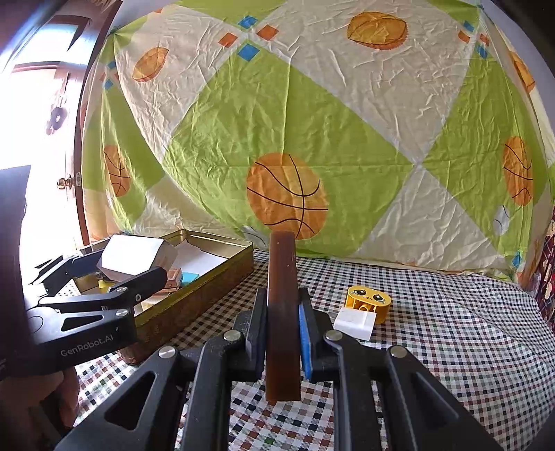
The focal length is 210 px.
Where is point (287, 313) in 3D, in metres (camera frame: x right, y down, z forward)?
(0.004, 0.036, 0.098)

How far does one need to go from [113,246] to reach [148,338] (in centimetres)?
10.2

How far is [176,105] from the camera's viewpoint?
373 mm

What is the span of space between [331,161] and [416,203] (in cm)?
17.6

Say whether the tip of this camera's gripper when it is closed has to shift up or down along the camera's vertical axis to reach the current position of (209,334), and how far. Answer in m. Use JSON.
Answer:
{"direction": "down", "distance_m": 0.078}

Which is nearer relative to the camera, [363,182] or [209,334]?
[209,334]

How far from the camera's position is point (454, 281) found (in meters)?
0.315

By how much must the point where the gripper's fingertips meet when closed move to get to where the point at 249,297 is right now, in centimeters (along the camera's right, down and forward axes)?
(-4.7, 5.1, 18.0)

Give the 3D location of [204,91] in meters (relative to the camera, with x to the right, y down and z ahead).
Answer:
(-0.160, -0.311, 0.352)

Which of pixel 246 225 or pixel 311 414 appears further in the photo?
pixel 246 225

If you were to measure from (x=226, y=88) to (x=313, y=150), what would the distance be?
0.731 ft

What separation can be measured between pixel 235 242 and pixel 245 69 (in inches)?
13.94

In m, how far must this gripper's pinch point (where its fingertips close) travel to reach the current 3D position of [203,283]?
0.165

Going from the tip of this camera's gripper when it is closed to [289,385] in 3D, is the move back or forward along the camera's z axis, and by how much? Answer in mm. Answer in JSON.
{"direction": "back", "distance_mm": 51}

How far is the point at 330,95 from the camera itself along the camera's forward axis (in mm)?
310

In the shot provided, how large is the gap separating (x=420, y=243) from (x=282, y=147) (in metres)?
0.319

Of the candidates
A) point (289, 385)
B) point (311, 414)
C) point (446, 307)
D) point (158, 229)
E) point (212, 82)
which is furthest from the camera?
point (158, 229)

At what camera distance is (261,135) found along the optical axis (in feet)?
1.181

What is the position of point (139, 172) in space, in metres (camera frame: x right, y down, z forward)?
(-0.380, -0.177, 0.464)

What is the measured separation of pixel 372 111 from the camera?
0.301 m

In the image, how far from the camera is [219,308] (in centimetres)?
27.8

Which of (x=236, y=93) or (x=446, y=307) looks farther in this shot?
(x=236, y=93)

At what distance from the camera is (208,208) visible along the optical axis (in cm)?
45.4

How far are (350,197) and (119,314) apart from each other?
14.29 inches

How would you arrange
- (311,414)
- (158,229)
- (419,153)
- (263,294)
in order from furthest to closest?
1. (158,229)
2. (419,153)
3. (311,414)
4. (263,294)

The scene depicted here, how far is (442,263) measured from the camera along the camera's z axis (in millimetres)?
343

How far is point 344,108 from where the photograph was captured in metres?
0.312
